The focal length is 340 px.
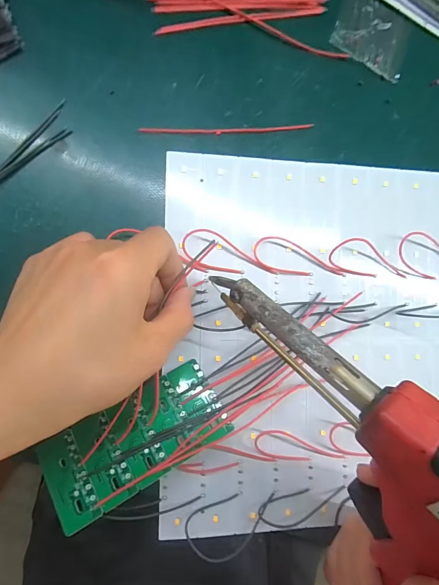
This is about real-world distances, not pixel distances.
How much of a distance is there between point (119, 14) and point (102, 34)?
0.017m

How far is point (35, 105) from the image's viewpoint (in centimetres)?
20.3

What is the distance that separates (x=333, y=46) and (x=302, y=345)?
0.214 metres

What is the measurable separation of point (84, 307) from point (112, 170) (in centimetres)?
11.3

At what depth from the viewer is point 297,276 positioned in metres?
0.222

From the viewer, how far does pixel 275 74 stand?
0.755ft

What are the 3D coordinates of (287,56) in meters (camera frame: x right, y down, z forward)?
(0.046, -0.160, 0.232)

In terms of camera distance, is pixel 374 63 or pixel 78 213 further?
pixel 374 63

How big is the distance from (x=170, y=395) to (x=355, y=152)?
0.666 feet

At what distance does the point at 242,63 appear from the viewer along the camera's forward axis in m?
0.226

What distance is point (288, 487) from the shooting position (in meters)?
0.209

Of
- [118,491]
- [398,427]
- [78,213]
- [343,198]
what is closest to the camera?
[398,427]

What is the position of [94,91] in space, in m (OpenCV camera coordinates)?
(-0.078, -0.125, 0.212)

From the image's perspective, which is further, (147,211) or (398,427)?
(147,211)

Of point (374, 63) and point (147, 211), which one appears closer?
point (147, 211)

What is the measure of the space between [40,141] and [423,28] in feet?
0.915

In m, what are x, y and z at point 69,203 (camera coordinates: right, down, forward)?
(-0.091, -0.054, 0.203)

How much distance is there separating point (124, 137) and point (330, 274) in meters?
0.158

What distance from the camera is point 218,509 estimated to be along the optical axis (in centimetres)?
20.1

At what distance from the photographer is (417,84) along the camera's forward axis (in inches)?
9.70

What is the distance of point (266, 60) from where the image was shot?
23.0cm

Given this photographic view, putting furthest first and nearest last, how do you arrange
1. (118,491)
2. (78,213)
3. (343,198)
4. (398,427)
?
(343,198) → (78,213) → (118,491) → (398,427)

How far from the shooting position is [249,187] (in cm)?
22.1
